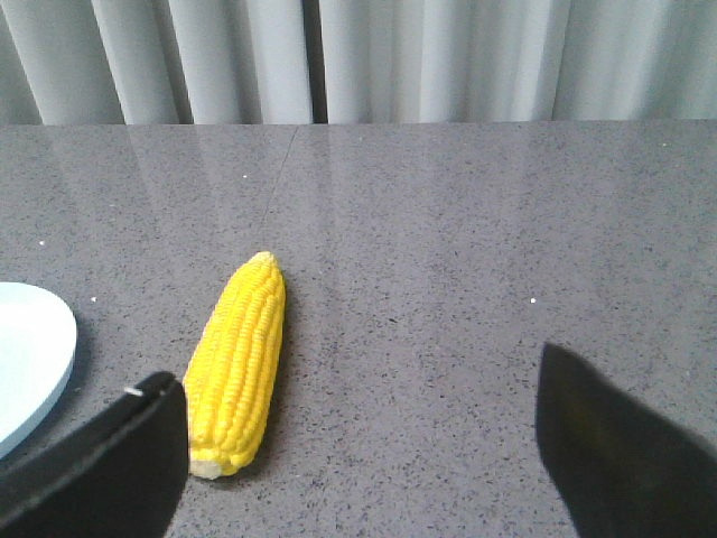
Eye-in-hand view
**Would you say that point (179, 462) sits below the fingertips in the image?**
Yes.

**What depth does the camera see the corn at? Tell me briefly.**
About 30.2 cm.

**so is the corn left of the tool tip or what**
yes

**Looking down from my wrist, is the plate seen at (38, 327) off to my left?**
yes

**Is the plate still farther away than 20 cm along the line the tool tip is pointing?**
yes

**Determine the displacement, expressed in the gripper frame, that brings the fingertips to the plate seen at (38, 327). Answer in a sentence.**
Move the gripper 22.4 cm to the left, 11.1 cm down and 24.5 cm forward.

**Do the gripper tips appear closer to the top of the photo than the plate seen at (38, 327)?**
No.

